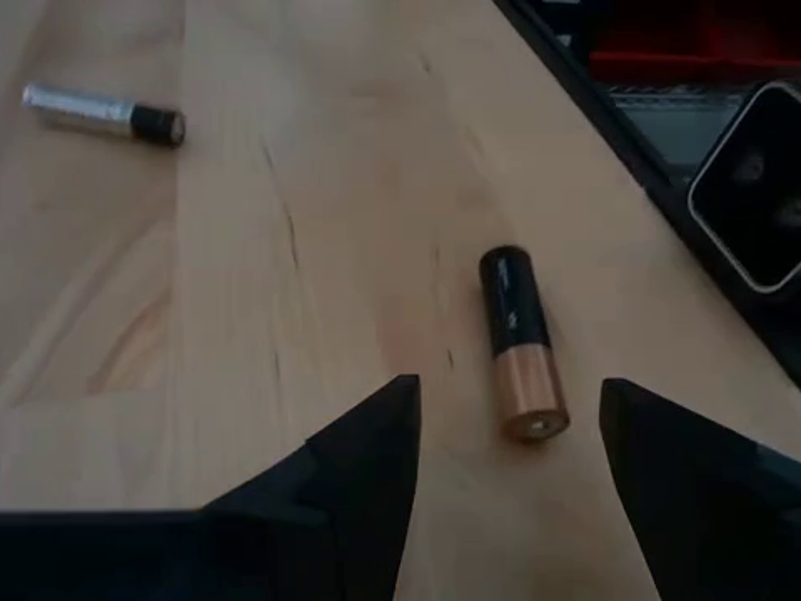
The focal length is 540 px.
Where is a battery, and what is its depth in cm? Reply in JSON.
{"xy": [142, 122], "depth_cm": 16.0}
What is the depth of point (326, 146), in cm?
17.8
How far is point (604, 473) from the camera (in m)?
0.12
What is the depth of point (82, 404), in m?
0.11
